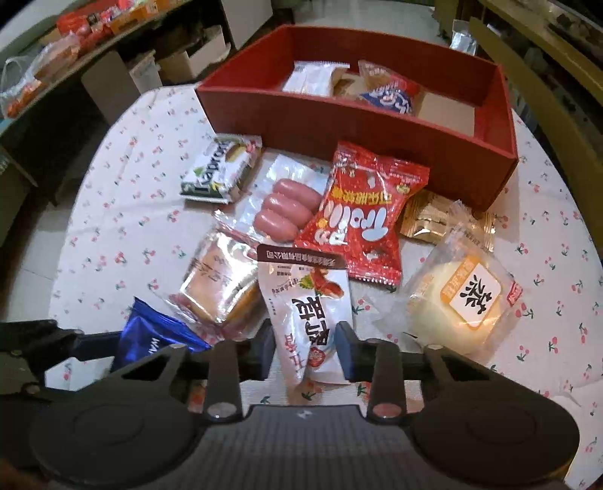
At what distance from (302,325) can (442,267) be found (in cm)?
8.5

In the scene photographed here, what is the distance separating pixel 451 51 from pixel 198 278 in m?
0.349

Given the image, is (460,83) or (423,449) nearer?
(423,449)

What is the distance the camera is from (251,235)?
0.691 ft

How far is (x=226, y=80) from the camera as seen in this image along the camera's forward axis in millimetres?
246

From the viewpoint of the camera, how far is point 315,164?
243mm

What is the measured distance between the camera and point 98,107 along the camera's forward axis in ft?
1.192

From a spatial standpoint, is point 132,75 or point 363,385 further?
point 132,75

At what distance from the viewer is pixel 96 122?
0.408m

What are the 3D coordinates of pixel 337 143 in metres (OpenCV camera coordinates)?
(0.029, -0.099, 0.216)

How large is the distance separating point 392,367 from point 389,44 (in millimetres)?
348

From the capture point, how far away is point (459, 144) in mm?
156

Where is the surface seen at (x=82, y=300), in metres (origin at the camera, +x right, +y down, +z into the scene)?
(-0.220, 0.037, 0.216)

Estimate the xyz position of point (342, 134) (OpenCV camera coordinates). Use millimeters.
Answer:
(32, -102, 204)

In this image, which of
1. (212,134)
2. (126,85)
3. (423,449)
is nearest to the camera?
(423,449)

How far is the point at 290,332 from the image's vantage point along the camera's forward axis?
0.462 feet

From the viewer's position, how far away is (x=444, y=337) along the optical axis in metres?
0.138

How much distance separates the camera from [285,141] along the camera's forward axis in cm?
24.4

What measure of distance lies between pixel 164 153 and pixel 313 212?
8.30 inches

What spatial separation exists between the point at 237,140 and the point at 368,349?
0.762 ft

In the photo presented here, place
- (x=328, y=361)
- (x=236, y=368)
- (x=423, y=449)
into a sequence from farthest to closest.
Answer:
1. (x=328, y=361)
2. (x=236, y=368)
3. (x=423, y=449)

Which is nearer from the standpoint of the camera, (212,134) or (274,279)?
(274,279)

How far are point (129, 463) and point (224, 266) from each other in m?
0.151
